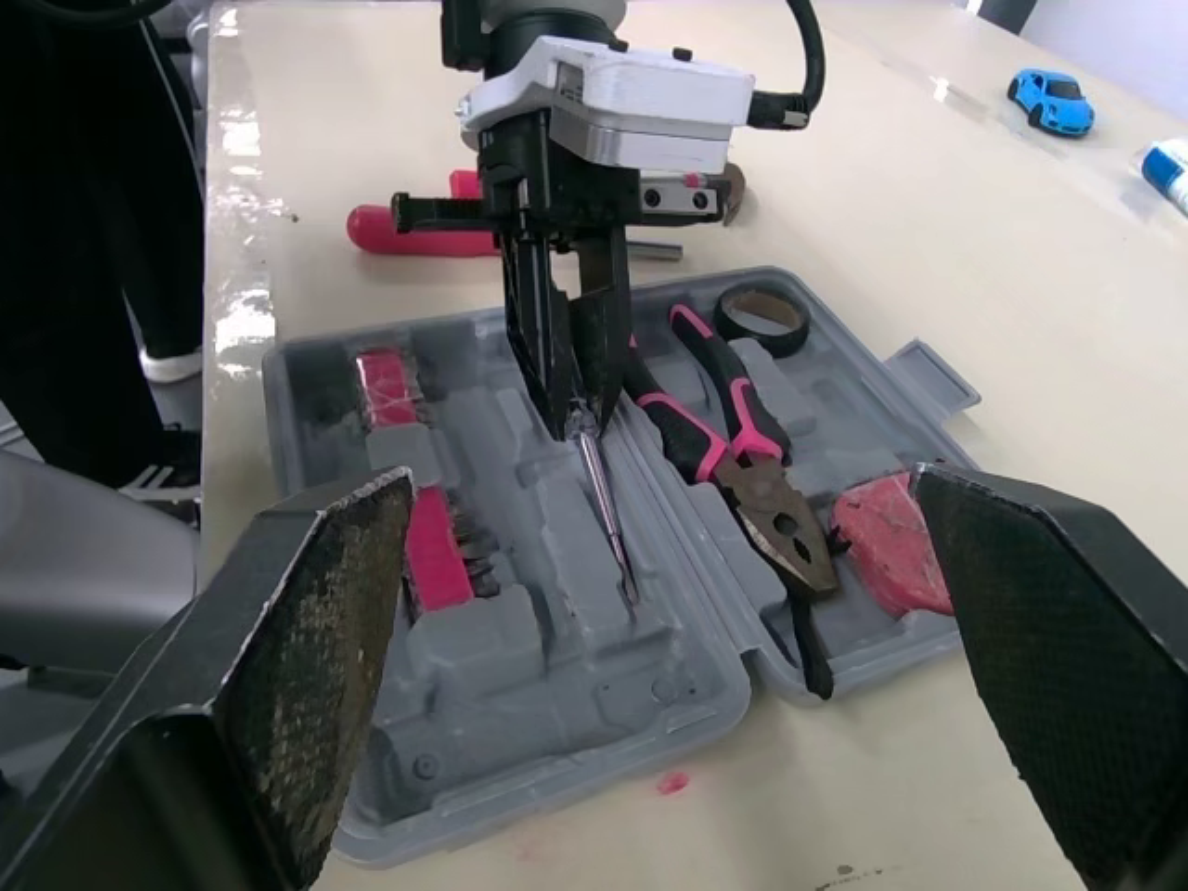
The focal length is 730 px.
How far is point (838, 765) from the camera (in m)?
0.203
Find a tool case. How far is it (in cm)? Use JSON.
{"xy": [529, 695], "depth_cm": 20.5}
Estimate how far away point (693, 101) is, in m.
0.179
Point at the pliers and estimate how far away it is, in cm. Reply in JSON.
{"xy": [776, 518], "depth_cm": 25.4}
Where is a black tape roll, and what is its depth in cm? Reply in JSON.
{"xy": [776, 307], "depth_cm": 34.6}
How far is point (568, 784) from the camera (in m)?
0.180
